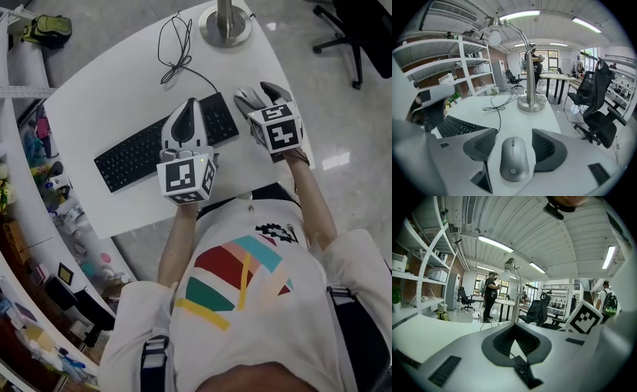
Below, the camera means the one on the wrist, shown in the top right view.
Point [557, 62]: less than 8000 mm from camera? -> yes
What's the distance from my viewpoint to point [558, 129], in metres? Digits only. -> 0.152
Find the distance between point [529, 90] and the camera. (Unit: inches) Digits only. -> 10.1
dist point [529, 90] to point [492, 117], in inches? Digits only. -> 8.5
